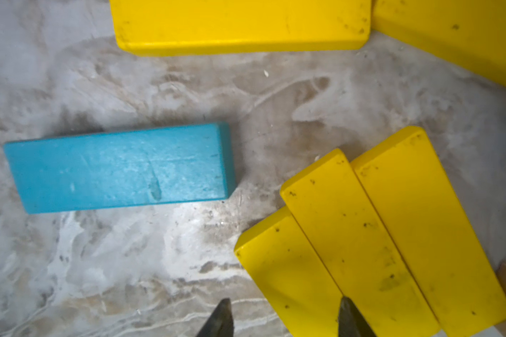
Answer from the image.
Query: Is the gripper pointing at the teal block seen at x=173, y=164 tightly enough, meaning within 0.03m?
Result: No
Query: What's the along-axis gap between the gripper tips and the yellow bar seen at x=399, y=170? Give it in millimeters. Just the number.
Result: 22
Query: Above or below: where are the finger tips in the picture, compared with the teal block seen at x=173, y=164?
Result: Below
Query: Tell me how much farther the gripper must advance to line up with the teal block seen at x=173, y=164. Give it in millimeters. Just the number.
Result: 24
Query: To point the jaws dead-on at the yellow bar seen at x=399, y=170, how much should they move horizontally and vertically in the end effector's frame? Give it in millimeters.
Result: right: 43 / up: 47
